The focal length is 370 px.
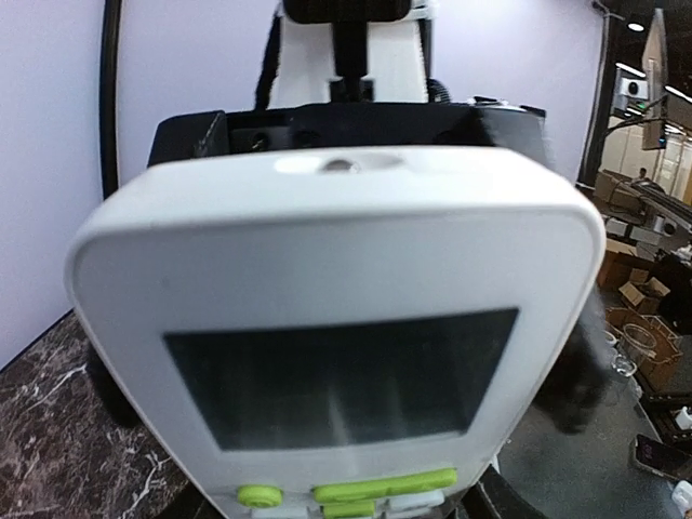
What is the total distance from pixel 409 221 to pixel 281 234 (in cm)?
1.0

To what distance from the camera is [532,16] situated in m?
0.516

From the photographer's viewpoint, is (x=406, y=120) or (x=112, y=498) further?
(x=112, y=498)

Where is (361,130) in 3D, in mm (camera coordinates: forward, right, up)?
(100, 7, 37)

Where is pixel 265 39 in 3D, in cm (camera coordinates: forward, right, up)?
(61.0, -13.6, 42.0)

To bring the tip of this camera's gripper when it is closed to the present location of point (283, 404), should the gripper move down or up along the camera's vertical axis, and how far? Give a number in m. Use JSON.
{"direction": "up", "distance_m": 0.037}

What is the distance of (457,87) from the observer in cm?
60.2

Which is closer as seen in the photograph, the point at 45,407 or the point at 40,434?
the point at 40,434

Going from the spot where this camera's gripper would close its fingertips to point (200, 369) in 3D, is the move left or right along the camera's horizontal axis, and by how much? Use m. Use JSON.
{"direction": "left", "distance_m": 0.017}

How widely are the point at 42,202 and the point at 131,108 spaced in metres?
0.287

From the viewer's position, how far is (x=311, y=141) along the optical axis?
0.103 metres

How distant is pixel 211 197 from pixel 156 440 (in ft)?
1.739

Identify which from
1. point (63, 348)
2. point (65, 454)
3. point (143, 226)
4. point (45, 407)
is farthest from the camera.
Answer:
point (63, 348)

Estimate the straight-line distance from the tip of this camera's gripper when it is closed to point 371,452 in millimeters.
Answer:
52

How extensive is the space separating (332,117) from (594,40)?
2.432 feet

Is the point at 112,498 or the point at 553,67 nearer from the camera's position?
the point at 112,498

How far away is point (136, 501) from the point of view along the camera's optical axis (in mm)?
340

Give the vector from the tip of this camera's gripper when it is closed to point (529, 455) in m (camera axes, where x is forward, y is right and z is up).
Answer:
(0.367, 0.291, -0.243)

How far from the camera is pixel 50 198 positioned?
586 mm

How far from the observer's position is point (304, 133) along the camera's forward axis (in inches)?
4.05

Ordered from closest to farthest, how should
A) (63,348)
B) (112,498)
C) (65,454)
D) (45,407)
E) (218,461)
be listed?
(218,461) → (112,498) → (65,454) → (45,407) → (63,348)

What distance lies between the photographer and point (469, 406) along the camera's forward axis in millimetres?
44

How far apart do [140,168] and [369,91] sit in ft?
2.503

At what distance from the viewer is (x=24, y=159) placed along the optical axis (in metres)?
0.496

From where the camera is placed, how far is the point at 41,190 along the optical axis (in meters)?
0.558

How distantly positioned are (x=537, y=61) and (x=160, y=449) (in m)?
0.888

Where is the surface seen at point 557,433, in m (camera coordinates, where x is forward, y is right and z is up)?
(0.498, 0.368, -0.287)
